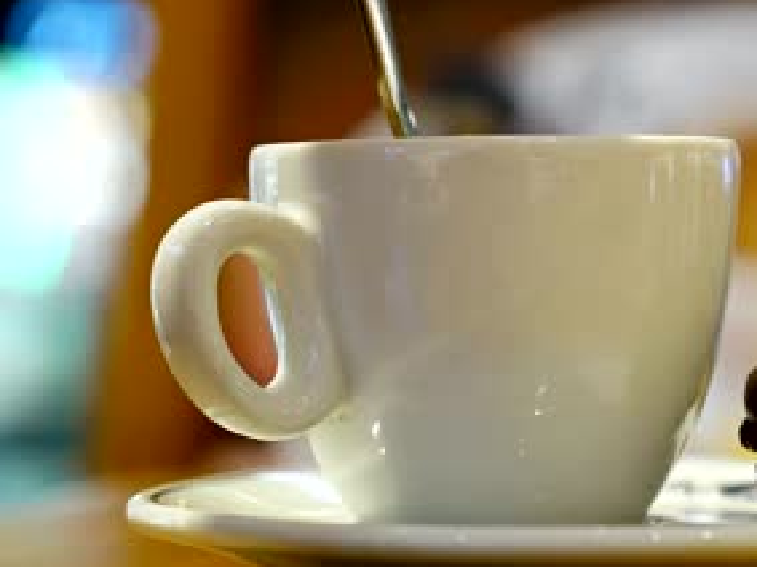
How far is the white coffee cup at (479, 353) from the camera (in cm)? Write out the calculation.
Edge pixels: (155, 327), (723, 327)
True size ≈ 7.4 cm
Size in the image = 723 - 155 = 568 px
Focal length ≈ 2760 px
Distance from the camera = focal length × true size / size in the image = 2760 × 7.4 / 568 = 36.0 cm
